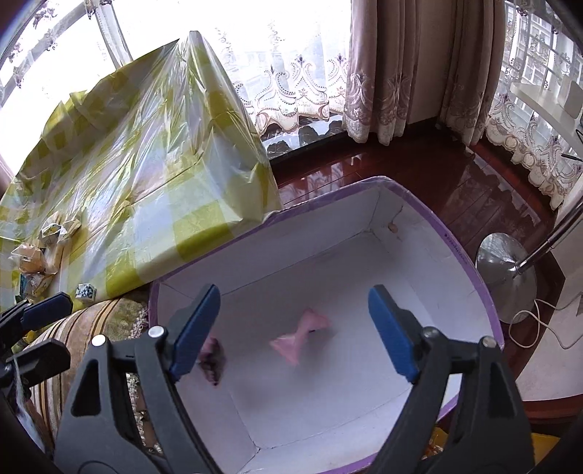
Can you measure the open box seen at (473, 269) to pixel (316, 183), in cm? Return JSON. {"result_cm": 94.0}
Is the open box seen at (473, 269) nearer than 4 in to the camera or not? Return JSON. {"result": false}
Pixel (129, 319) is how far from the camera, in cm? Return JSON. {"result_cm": 16.6}
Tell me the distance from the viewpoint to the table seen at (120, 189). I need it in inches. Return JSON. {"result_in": 10.6}
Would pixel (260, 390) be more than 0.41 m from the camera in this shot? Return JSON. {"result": false}
